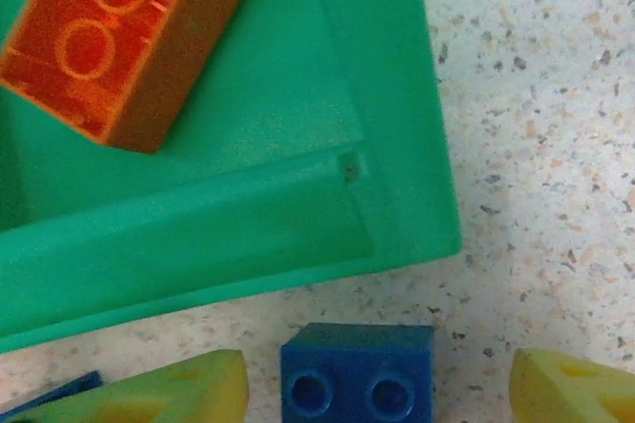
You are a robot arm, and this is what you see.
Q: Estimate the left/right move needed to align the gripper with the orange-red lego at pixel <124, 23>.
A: Left 2.2 inches.
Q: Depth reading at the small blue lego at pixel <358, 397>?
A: 3.6 inches.
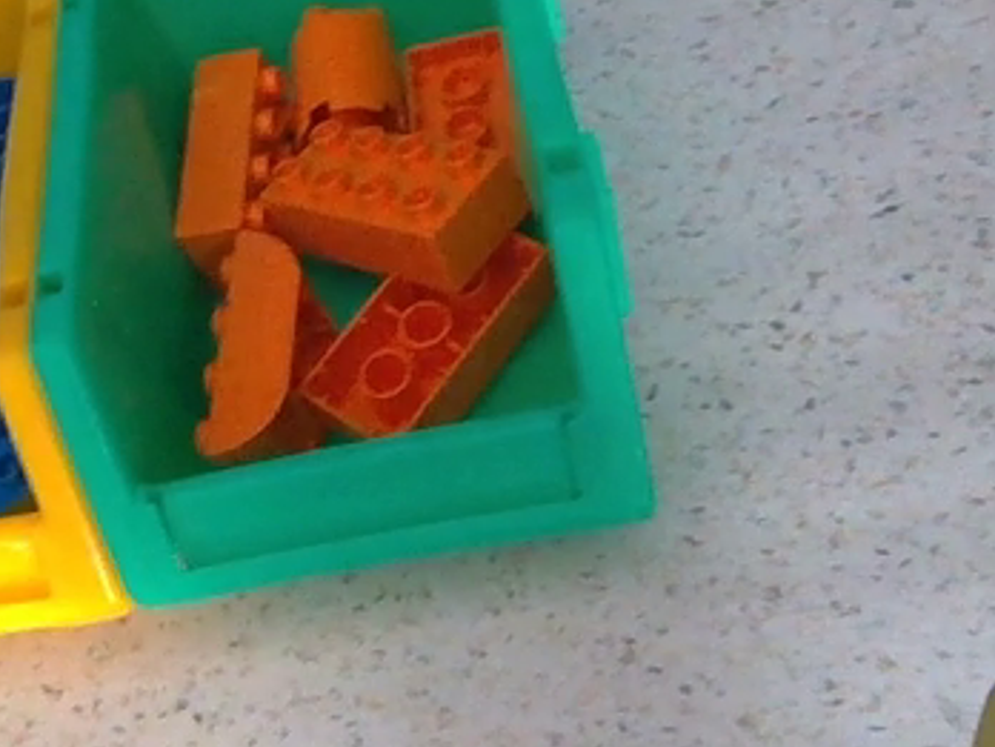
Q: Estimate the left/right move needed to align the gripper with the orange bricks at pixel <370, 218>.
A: Left 0.4 inches.
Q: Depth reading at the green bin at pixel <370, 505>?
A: 9.4 inches.
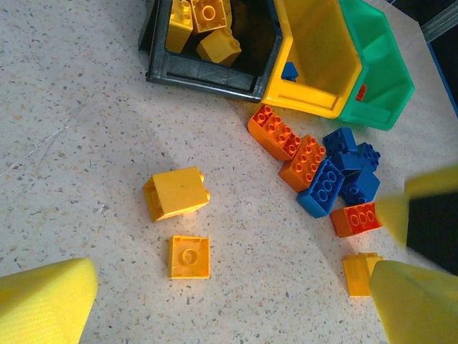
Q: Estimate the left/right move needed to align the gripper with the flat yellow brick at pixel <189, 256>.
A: Left 1.3 inches.
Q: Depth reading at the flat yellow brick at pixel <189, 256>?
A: 8.6 inches.
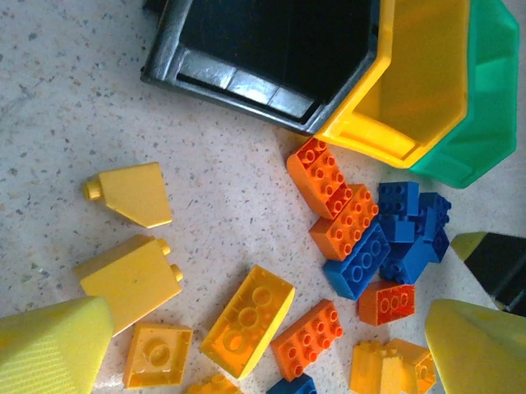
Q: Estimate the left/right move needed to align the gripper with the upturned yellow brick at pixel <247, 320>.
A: Left 0.5 inches.
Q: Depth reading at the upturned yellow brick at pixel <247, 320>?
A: 8.0 inches.
